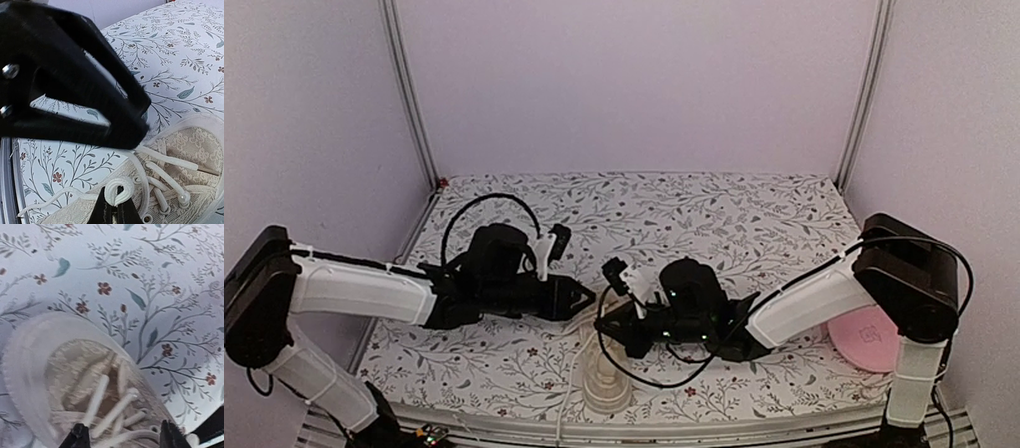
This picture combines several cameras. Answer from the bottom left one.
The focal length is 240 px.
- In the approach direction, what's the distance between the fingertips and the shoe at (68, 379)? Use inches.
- Something like 2.1 inches.
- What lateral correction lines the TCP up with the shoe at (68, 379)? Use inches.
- Just about 1.5 inches left.
